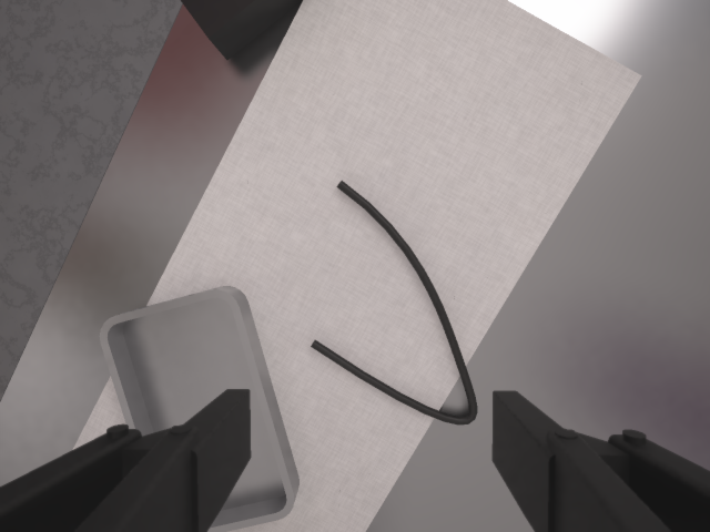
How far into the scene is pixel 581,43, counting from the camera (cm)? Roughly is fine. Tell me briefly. Around 31 cm.
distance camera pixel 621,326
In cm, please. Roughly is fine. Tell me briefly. Close to 33 cm.
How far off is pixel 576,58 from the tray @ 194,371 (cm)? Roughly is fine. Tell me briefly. About 38 cm.
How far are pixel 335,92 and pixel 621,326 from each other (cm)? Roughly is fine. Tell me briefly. Approximately 29 cm.
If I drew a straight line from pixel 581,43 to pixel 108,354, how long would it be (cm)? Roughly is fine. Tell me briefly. I'd say 43 cm.
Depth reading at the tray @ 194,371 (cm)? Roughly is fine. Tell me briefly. The tray @ 194,371 sits about 34 cm away.
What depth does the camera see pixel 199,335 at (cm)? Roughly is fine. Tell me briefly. About 34 cm.
